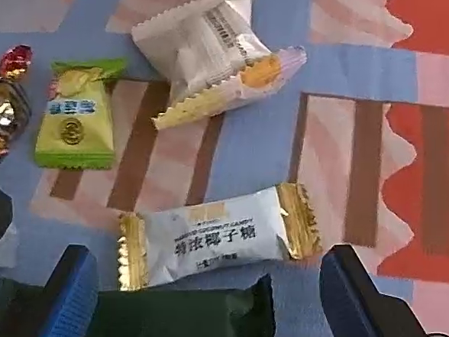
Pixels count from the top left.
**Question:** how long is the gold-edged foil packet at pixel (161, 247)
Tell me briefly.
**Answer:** It comes to about 2.3 in.

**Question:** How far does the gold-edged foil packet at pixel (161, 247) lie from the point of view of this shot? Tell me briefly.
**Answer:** Close to 5.2 in.

